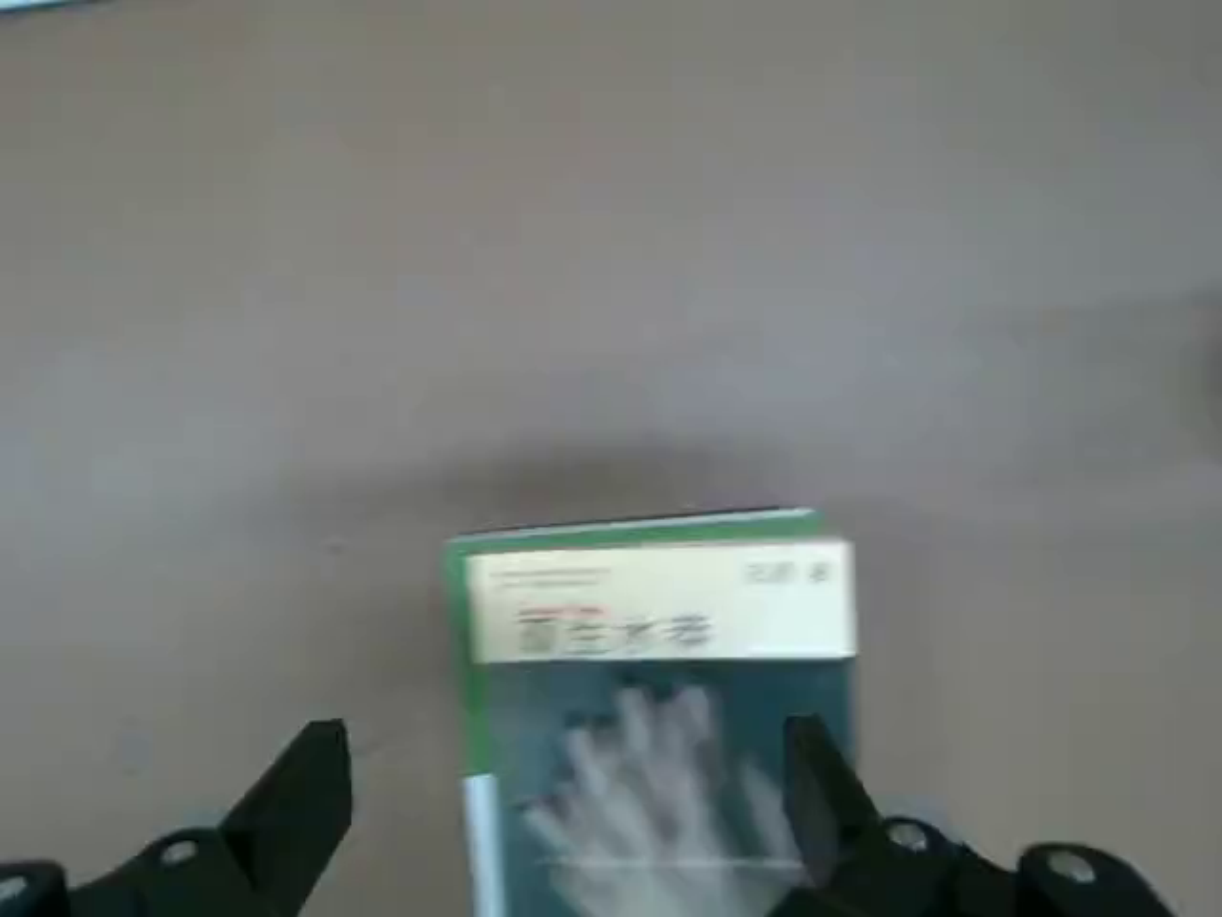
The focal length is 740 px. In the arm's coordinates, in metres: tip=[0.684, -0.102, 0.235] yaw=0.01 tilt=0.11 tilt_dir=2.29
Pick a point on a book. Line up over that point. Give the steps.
Book: at (659, 707)
Where the gripper would land: (624, 573)
Gap right in the picture ~ 0.014 m
Gap up in the picture ~ -0.062 m
Picture right, in the arm's axes = (cos(yaw), sin(yaw)) = (cos(0.01), sin(0.01)) = (1.000, 0.010)
Picture up, in the arm's axes = (-sin(yaw), cos(yaw)) = (-0.010, 1.000)
Move = gap right * picture right + gap up * picture up = 0.014 * (1.000, 0.010) + (-0.062) * (-0.010, 1.000) = (0.015, -0.062) m
Goal = tip + move = (0.684, -0.102) + (0.015, -0.062) = (0.699, -0.164) m
Length of the move = sqrt(0.015**2 + (-0.062)**2) = 0.064 m
Lined up before the move (within 0.02 m)? 0.064 >= 0.02, so no
